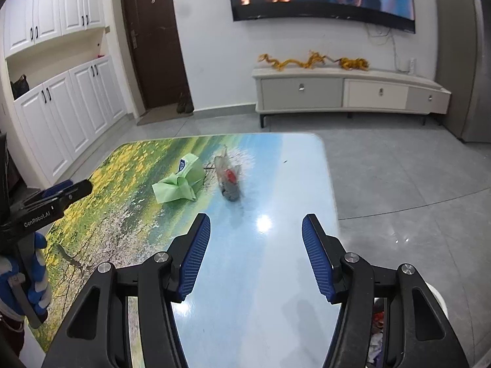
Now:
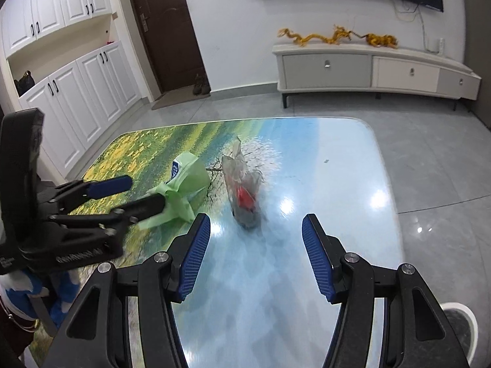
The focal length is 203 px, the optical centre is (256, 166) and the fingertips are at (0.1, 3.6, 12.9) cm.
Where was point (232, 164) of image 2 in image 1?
[221, 162]
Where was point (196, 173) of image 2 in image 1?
[197, 169]
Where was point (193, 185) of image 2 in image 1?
[194, 178]
